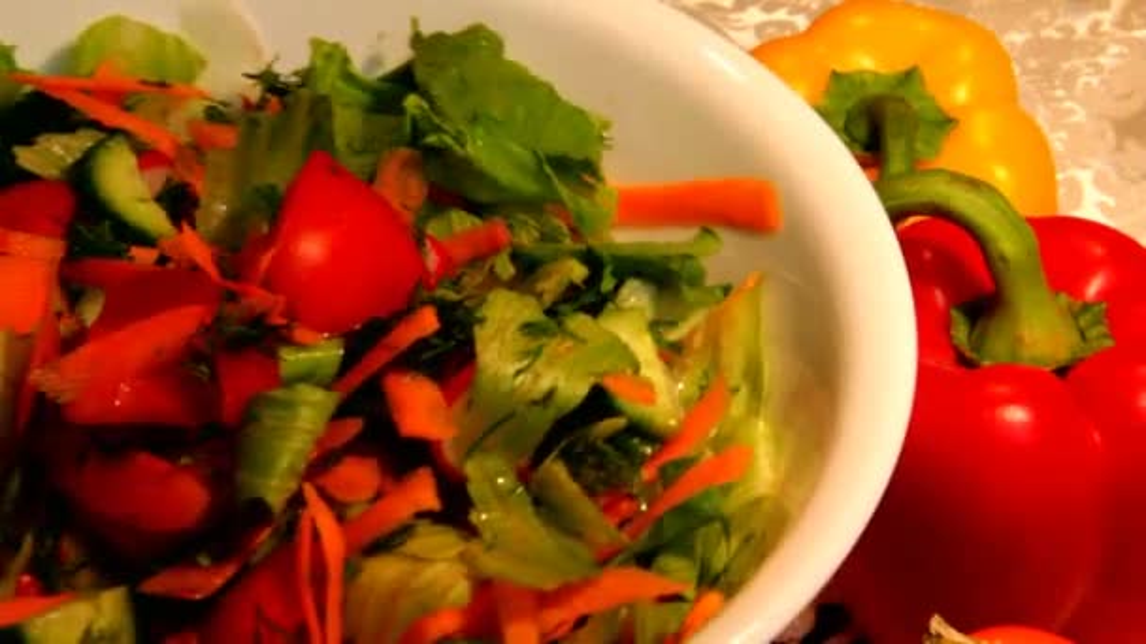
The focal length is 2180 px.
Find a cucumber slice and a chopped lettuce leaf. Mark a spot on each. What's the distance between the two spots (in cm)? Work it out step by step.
Cucumber slice: pixel (121, 189), depth ≈ 46.4 cm
Chopped lettuce leaf: pixel (739, 426), depth ≈ 45.5 cm
Difference in the image plane ≈ 14.0 cm
Depth difference = 46.4 − 45.5 = 0.9 cm
Total distance = √(difference in the image plane² + depth difference²) = √(14.0² + 0.9²) = 14.0 cm
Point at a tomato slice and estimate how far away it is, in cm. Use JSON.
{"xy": [340, 251], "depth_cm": 43.5}
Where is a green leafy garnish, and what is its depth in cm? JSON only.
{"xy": [504, 128], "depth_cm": 48.3}
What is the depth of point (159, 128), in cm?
48.2
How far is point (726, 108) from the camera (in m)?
0.485
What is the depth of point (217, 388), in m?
0.426
